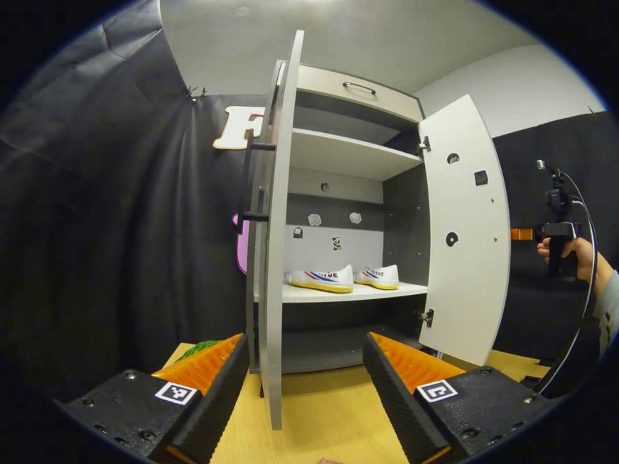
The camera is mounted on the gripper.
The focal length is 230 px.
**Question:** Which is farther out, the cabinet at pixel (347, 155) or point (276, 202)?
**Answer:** The cabinet at pixel (347, 155).

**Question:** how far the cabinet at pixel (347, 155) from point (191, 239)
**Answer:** 29in.

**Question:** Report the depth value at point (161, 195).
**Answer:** 32in.

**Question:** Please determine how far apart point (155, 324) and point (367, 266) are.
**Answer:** 36in.

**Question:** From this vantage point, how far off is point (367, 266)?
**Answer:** 32in.

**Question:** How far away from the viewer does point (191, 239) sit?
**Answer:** 35in.

